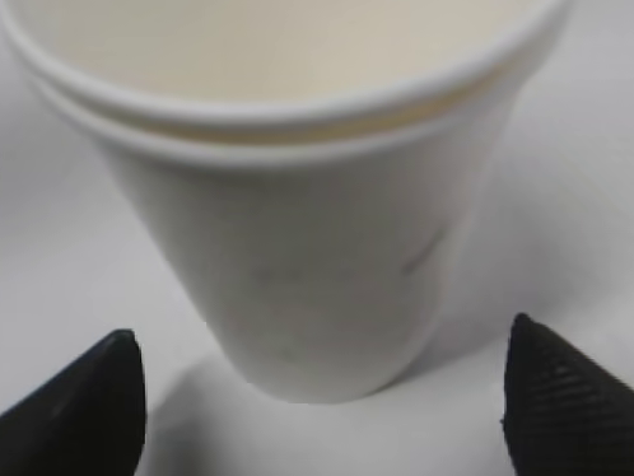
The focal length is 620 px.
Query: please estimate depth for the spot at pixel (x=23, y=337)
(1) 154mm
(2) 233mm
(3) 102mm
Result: (1)
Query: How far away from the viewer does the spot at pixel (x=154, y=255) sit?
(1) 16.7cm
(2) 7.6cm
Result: (1)
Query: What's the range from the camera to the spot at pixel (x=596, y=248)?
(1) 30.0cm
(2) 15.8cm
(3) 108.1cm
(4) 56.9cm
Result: (2)
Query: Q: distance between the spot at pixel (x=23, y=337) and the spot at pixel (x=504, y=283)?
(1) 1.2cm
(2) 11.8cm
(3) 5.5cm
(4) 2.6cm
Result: (2)
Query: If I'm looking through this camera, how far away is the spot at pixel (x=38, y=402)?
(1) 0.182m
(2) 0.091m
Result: (2)
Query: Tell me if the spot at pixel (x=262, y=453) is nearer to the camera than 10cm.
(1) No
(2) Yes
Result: (1)
